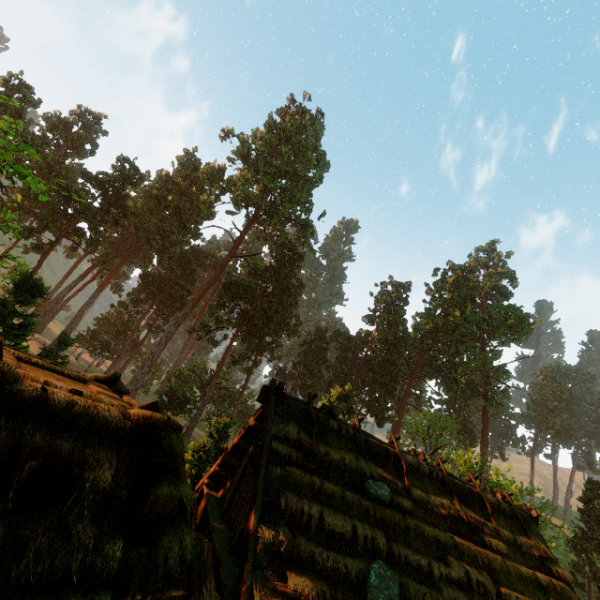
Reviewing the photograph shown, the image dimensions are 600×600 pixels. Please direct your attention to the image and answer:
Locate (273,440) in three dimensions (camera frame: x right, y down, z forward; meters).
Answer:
(-0.73, 3.80, 8.14)

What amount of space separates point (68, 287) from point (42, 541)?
48590mm

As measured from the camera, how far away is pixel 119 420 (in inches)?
167

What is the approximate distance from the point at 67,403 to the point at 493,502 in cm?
1435

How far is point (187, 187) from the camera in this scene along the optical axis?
48625mm

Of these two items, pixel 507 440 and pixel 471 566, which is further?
pixel 507 440

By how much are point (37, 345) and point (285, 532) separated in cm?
4393

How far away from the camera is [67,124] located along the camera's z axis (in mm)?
41281

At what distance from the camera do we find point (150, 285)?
45.2 m

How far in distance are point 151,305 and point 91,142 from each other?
24993 mm

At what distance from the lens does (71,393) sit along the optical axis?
13.9ft

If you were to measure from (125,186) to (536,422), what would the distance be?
93844 millimetres

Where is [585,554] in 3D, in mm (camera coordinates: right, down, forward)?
(34018, 30332, 35750)

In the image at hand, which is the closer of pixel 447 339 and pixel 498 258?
pixel 447 339

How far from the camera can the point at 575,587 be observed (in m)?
35.7

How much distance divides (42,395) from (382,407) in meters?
46.3

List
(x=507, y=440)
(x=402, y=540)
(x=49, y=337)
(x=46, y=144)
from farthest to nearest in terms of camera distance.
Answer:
(x=507, y=440)
(x=49, y=337)
(x=46, y=144)
(x=402, y=540)

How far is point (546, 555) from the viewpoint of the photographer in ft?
35.1

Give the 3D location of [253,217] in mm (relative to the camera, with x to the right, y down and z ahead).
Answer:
(-7178, -12834, 46406)

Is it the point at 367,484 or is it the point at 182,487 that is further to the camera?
the point at 367,484

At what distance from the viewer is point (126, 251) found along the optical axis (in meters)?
45.2

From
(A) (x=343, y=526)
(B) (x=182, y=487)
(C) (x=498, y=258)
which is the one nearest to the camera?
(B) (x=182, y=487)

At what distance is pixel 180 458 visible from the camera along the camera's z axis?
478 cm
